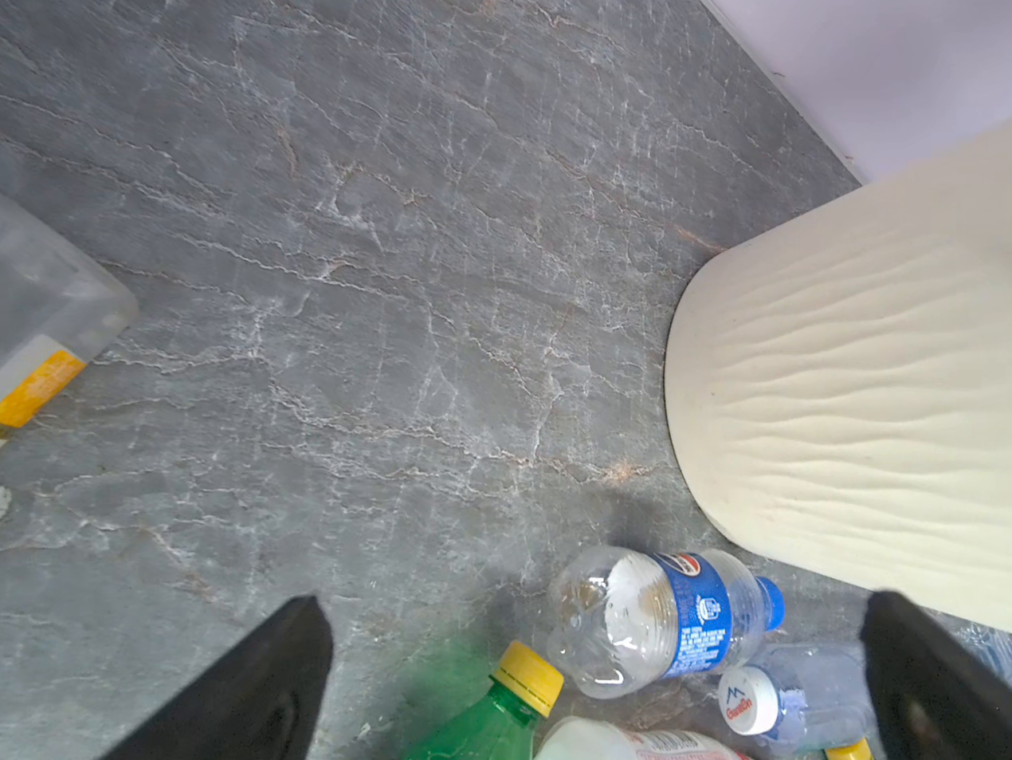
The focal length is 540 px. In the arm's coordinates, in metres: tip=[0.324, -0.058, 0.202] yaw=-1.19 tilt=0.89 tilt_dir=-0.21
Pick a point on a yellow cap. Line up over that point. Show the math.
Yellow cap: at (523, 674)
Spot straight below the gripper: (341, 527)
Offset right in the picture ≈ 0.074 m
Offset up in the picture ≈ -0.060 m
Picture right, in the arm's axes = (cos(yaw), sin(yaw)) = (cos(-1.19), sin(-1.19)) = (0.372, -0.928)
Picture up, in the arm's axes = (-sin(yaw), cos(yaw)) = (0.928, 0.372)
Move = offset right * picture right + offset up * picture up = 0.074 * (0.372, -0.928) + (-0.060) * (0.928, 0.372) = (-0.028, -0.091) m
New position = tip + move = (0.324, -0.058) + (-0.028, -0.091) = (0.296, -0.149) m
Distance to move = sqrt((-0.028)^2 + (-0.091)^2) = 0.095 m
Lined up before the move (within 0.02 m)? 0.095 >= 0.02, so no
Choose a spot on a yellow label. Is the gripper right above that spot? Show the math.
Yellow label: at (60, 368)
Spot straight below the gripper: (341, 527)
Offset right in the picture ≈ -0.098 m
Offset up in the picture ≈ 0.056 m
Picture right, in the arm's axes = (cos(yaw), sin(yaw)) = (cos(-1.19), sin(-1.19)) = (0.372, -0.928)
Picture up, in the arm's axes = (-sin(yaw), cos(yaw)) = (0.928, 0.372)
Move = offset right * picture right + offset up * picture up = -0.098 * (0.372, -0.928) + 0.056 * (0.928, 0.372) = (0.016, 0.112) m
New position = tip + move = (0.324, -0.058) + (0.016, 0.112) = (0.340, 0.054) m
Distance to move = sqrt(0.016^2 + 0.112^2) = 0.113 m
Lined up (within 0.02 m)? 0.113 >= 0.02, so no
